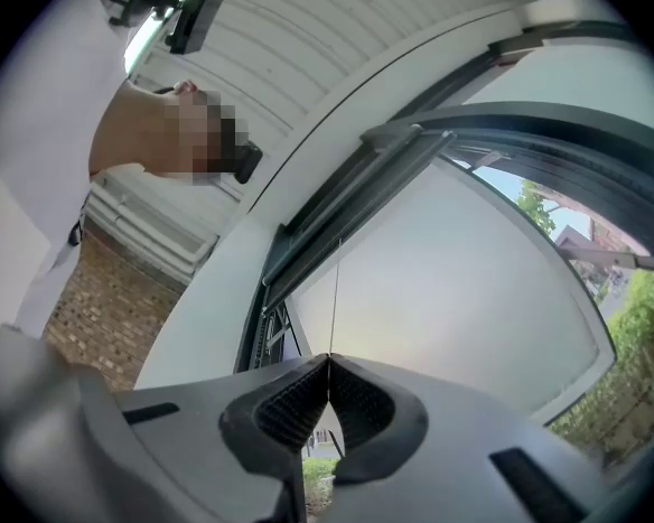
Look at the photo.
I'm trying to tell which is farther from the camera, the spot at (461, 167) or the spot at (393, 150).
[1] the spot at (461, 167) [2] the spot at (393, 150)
[2]
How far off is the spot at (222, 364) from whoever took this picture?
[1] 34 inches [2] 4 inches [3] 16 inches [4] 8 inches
[3]
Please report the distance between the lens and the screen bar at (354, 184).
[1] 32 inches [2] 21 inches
[2]
